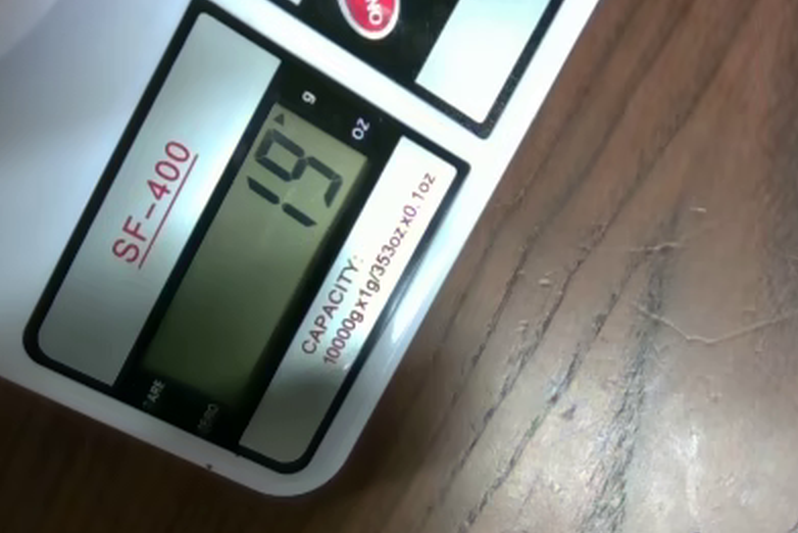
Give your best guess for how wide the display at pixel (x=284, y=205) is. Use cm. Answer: 2.0 cm
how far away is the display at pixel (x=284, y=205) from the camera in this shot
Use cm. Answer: 12.0 cm
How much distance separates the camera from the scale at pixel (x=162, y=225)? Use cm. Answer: 11.6 cm
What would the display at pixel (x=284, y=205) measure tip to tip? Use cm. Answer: 5.3 cm
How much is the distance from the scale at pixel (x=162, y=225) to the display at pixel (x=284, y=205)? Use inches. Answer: 0.9 in
